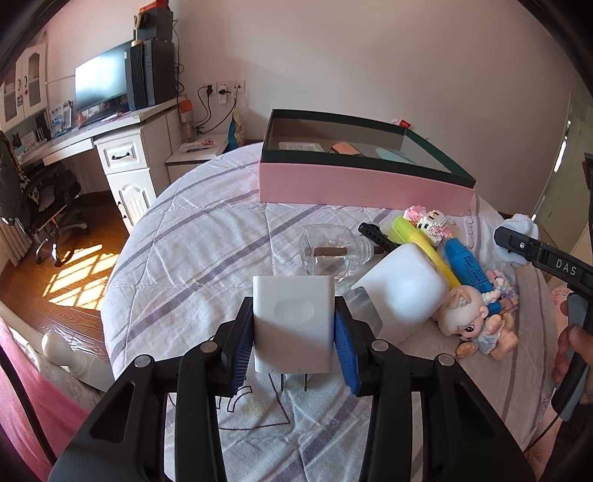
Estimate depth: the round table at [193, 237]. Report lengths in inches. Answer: 7.3
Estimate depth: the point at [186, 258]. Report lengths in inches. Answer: 6.6
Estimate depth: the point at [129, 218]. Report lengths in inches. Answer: 39.7
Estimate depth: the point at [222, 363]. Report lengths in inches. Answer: 2.7
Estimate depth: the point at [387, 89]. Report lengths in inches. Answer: 42.0
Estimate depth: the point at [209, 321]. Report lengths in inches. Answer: 5.2
